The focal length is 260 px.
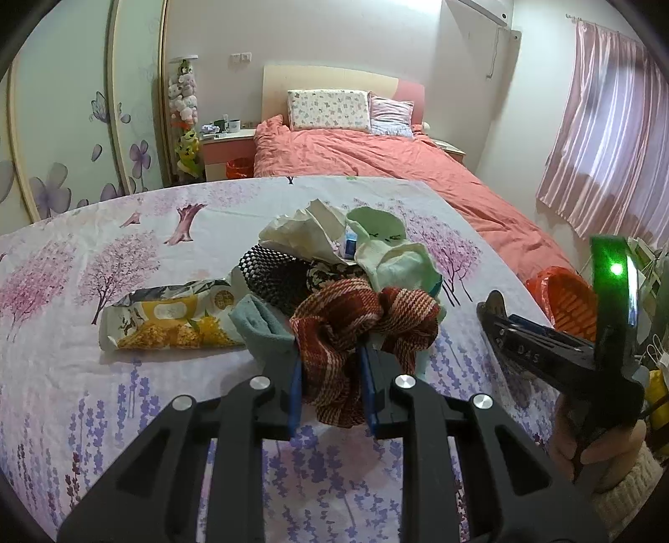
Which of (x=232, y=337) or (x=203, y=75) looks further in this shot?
(x=203, y=75)

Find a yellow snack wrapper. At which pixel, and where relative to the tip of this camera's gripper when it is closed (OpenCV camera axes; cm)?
(168, 316), offset (-13.0, 0.0, 4.0)

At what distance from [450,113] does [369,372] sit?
2.98 metres

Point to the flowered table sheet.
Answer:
[126,397]

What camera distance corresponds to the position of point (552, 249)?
90.7cm

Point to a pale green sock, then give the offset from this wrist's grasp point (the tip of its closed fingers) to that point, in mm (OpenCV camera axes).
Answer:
[389,249], offset (47, -54, 80)

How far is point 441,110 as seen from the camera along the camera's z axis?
6.981 feet

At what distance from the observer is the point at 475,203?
112.1 centimetres

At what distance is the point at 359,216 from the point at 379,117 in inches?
83.45

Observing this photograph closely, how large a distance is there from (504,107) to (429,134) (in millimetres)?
1132

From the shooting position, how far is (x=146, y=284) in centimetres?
21.2

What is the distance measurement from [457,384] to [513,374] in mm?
68

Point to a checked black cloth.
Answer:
(275,272)

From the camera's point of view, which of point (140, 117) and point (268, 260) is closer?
point (268, 260)

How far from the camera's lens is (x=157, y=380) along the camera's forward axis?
14.8cm

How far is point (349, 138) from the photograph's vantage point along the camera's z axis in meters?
1.66

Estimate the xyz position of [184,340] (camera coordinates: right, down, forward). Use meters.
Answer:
(-0.113, 0.051, 0.167)

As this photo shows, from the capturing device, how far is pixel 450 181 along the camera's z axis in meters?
1.31

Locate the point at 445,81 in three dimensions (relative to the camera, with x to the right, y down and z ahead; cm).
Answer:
(114.3, -195.1, 189.4)

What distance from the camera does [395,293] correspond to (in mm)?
118

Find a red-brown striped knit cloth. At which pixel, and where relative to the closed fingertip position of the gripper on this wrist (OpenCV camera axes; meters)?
(355, 321), offset (0.009, -0.015, -0.026)

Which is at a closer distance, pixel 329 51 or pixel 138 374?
pixel 138 374
